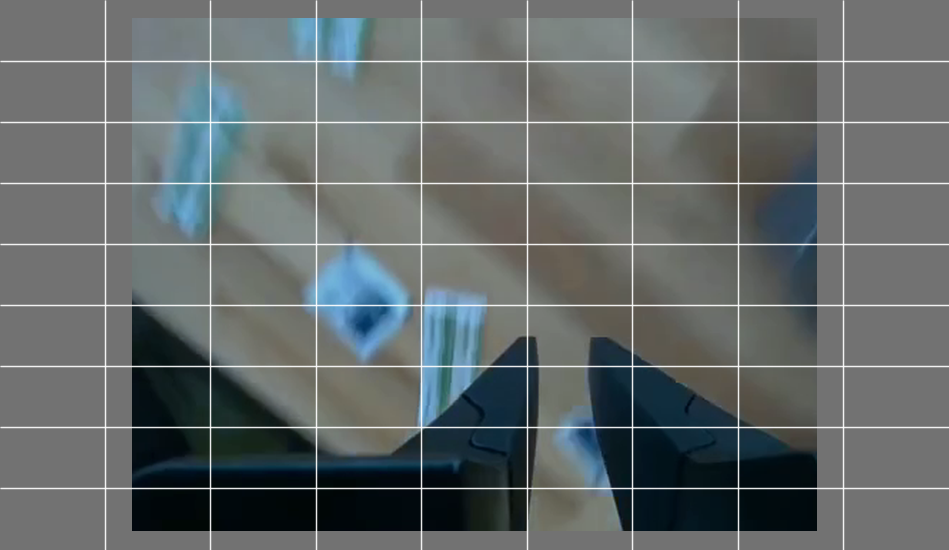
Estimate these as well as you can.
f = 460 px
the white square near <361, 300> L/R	left
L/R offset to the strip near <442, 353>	left by 6.2 centimetres
